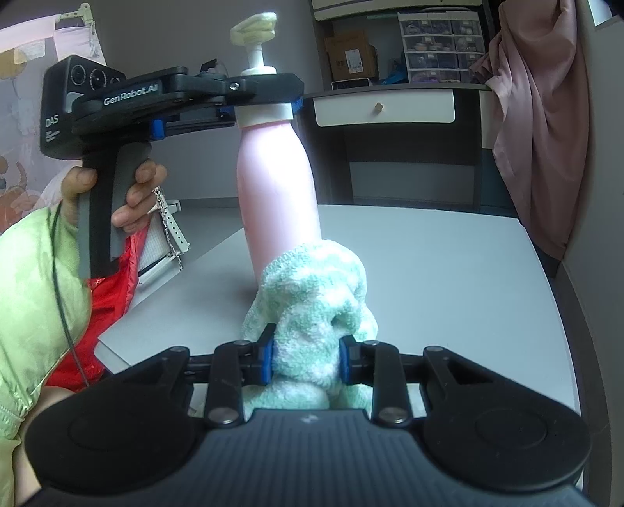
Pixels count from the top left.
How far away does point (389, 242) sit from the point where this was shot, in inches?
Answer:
13.1in
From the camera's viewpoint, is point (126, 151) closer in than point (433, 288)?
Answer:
yes
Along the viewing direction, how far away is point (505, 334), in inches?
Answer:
6.9in
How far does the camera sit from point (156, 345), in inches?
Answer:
8.8in
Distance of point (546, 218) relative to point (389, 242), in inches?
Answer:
34.5in
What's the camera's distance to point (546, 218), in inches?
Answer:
30.4in
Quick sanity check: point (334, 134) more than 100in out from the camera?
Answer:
no
